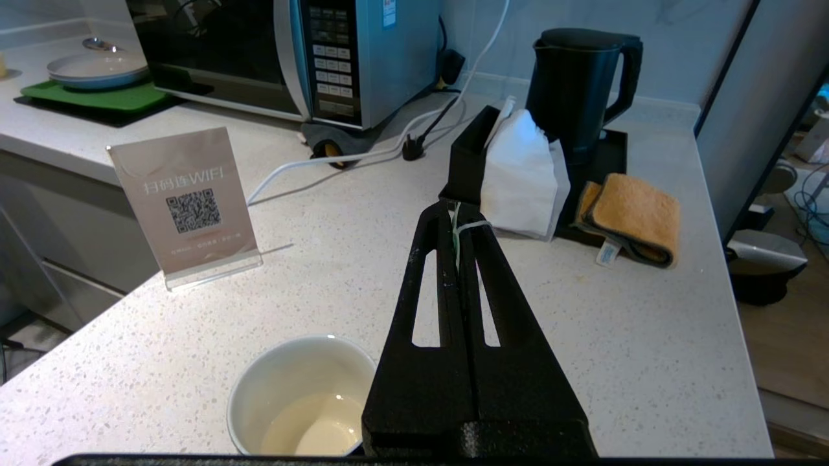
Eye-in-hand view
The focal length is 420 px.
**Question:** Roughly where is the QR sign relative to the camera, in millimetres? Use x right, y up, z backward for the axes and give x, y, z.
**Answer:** (-225, 31, -423)

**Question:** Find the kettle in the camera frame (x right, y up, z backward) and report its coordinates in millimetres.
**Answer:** (221, 257, -575)

